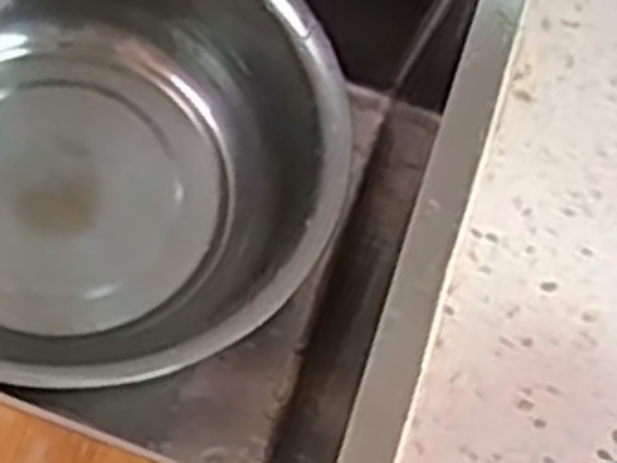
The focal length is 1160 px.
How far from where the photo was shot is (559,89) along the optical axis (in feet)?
2.154

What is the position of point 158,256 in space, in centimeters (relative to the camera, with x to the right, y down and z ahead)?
(-10.1, 1.6, 78.4)

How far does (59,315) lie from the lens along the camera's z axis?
2.407 ft

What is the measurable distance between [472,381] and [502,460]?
38 mm

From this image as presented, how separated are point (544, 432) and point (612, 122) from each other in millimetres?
182

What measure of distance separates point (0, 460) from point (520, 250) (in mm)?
277

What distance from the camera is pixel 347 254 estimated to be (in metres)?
0.824

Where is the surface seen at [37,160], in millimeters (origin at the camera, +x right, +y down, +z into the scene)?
(-180, -48, 765)

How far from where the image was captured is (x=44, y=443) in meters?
0.484

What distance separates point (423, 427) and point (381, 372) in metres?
0.031

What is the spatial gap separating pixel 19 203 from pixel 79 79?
0.324 ft

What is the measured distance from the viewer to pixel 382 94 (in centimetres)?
87.1

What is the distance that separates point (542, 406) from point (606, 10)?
0.788ft

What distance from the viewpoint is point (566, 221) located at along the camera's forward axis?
2.021 ft

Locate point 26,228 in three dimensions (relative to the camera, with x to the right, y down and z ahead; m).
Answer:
(-0.190, -0.003, 0.770)

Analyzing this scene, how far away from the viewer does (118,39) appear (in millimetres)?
812

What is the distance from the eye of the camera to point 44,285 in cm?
74.8

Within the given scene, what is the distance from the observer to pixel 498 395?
56.2cm
